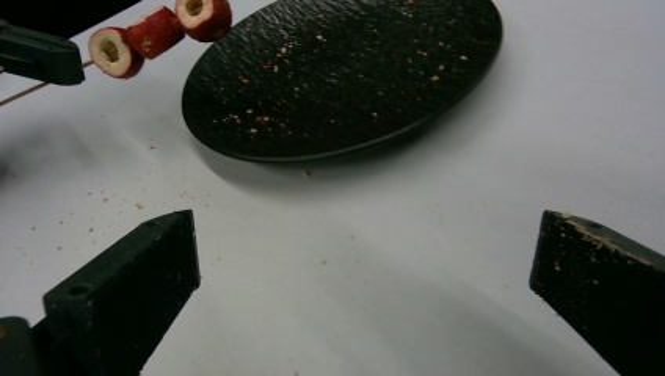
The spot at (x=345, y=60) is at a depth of 229 millimetres.
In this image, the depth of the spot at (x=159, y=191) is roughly 209 millimetres.
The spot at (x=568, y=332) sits 112 millimetres from the camera.
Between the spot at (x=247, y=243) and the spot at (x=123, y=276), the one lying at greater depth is the spot at (x=247, y=243).
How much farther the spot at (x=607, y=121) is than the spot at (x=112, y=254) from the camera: 91 millimetres.
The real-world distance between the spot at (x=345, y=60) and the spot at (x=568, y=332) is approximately 191 millimetres.
